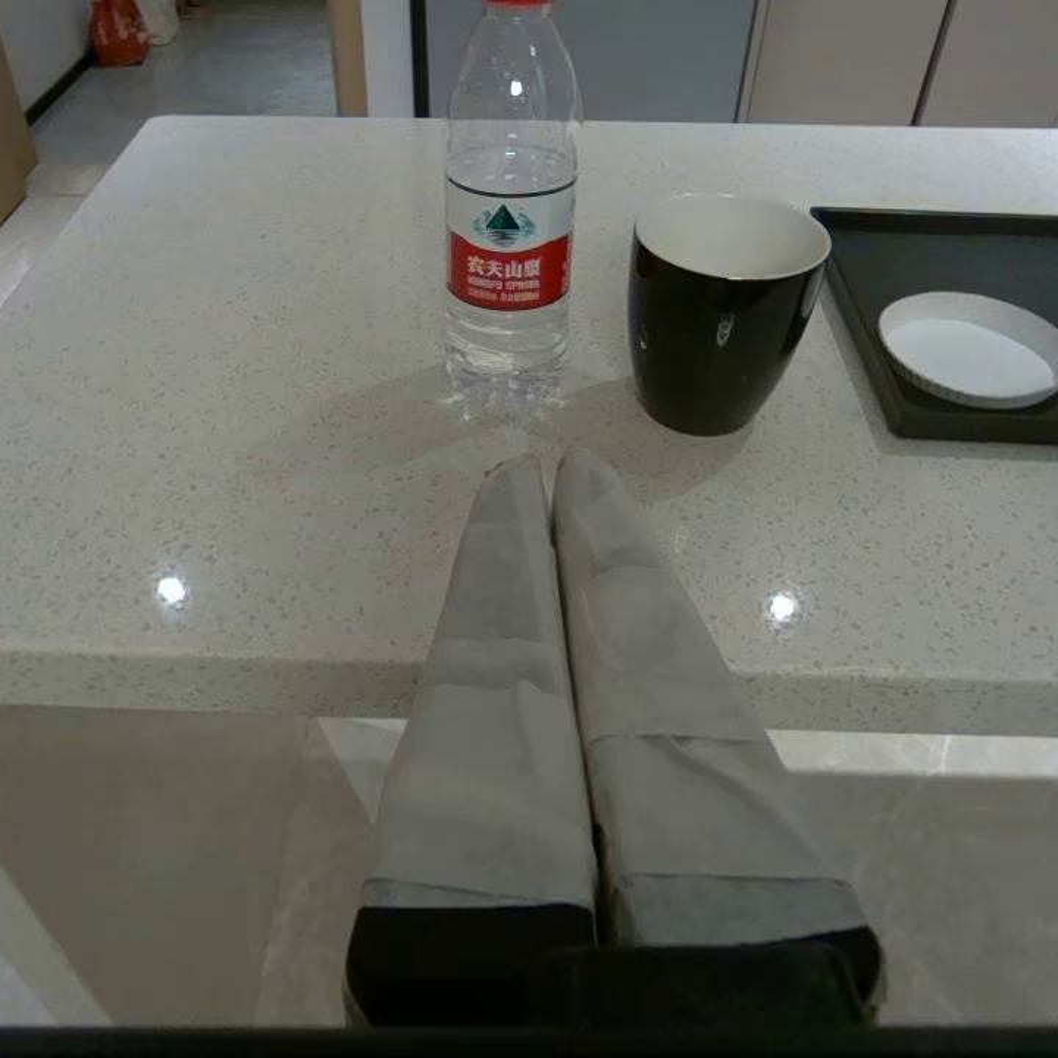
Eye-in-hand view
Give me the width of the mug, please. (Unit: cm) No need to be exact. Digits only.
8
Tell me the actual length of the mug. (Unit: cm) No need to be exact. Digits only.
12
Compute the depth of the white saucer in camera coordinates. (Unit: cm) No need to be exact. Digits only.
54
